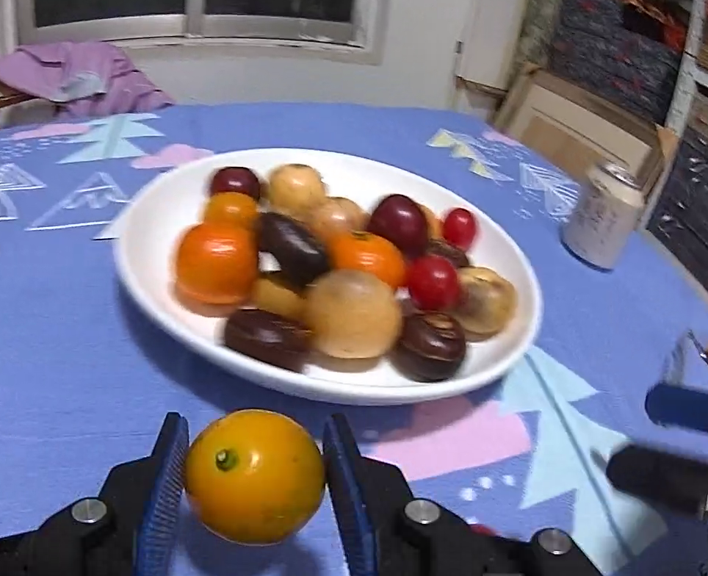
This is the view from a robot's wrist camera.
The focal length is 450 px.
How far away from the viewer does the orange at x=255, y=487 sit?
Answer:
94 millimeters
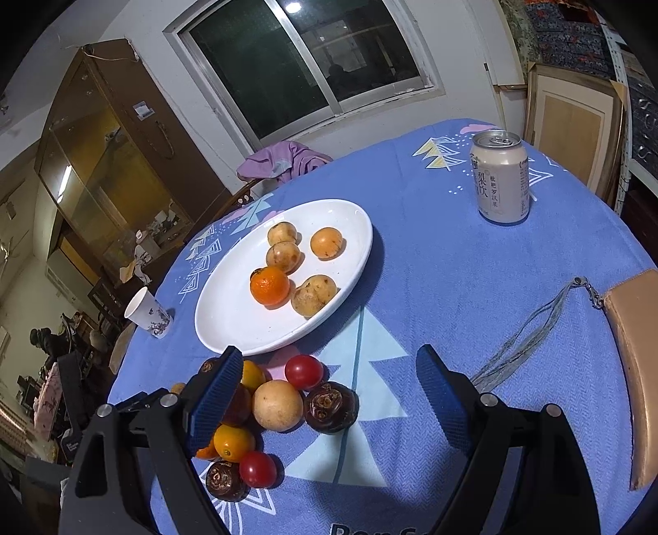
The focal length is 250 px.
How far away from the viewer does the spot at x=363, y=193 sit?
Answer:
393 millimeters
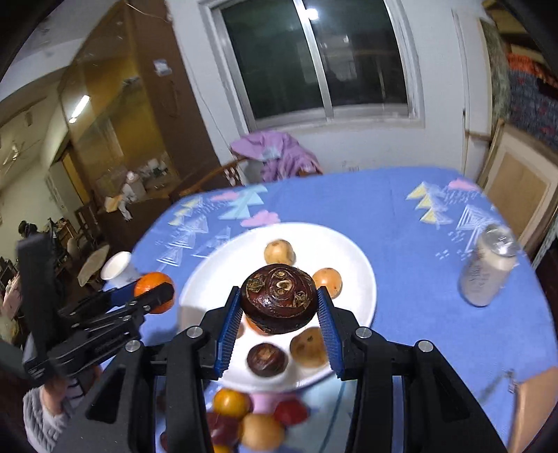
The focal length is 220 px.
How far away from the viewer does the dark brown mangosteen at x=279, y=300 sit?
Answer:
116 millimeters
